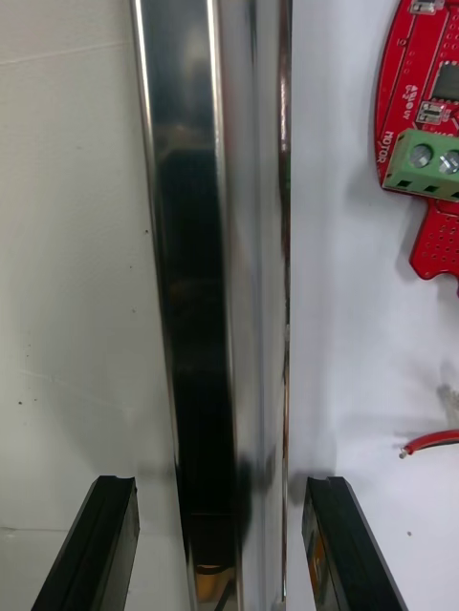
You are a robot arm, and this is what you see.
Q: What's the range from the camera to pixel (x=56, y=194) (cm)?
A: Close to 8.6 cm.
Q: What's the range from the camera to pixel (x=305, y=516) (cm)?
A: Close to 9.6 cm.
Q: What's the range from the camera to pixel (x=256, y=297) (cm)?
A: Close to 6.6 cm.
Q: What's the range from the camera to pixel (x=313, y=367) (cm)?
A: Close to 9.3 cm.
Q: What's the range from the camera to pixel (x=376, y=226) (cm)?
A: Close to 8.2 cm.
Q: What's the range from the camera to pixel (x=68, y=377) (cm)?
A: Close to 10.0 cm.
